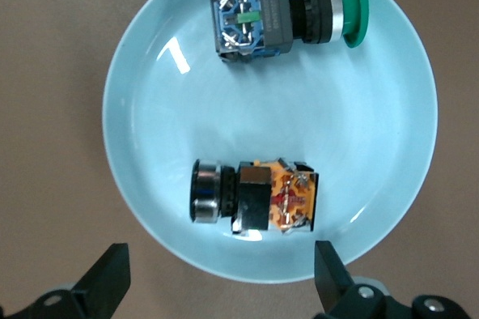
fingertips to the blue plate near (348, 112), full move in tool frame pls
Say it as you would aloud.
Answer: Seventy-three millimetres right, seventy millimetres up and thirty-one millimetres forward.
